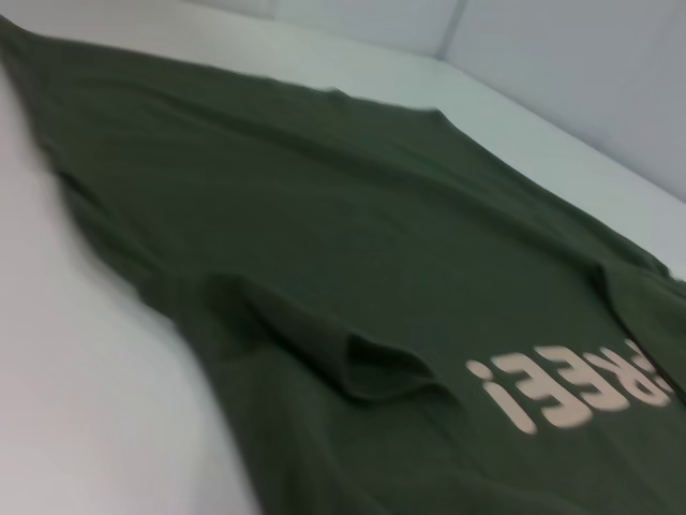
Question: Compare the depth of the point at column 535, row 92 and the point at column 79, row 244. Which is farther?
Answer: The point at column 535, row 92

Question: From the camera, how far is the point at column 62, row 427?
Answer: Approx. 23.2 cm

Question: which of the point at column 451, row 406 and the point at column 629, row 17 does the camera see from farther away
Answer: The point at column 629, row 17

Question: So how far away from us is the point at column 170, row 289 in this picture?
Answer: Approx. 29.4 cm

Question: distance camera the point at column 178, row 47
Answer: Approx. 70.4 cm

